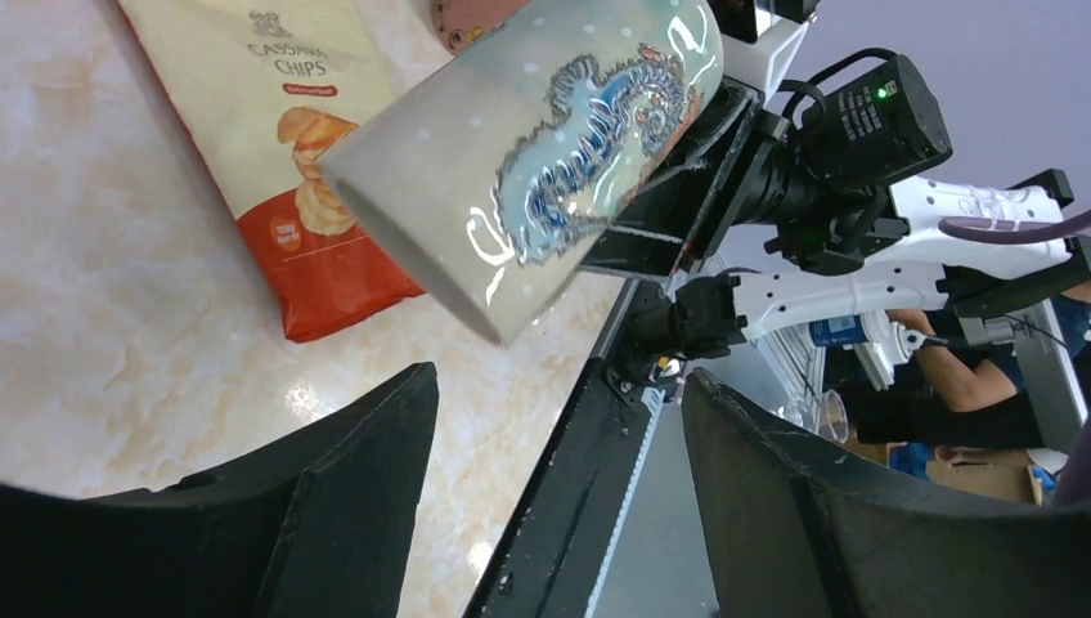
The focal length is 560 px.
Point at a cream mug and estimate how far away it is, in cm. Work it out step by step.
Position in the image: (490, 173)
Opposite edges: (471, 46), (620, 208)
Size in the image = sqrt((620 - 471)^2 + (208 - 46)^2) = 220 px
Actual size ≈ 7.1 cm
Depth = focal length * actual size / size in the image = 560 * 7.1 / 220 = 18.1 cm
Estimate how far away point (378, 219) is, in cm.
16.3
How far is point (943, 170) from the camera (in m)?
0.745
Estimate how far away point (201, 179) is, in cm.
38.0
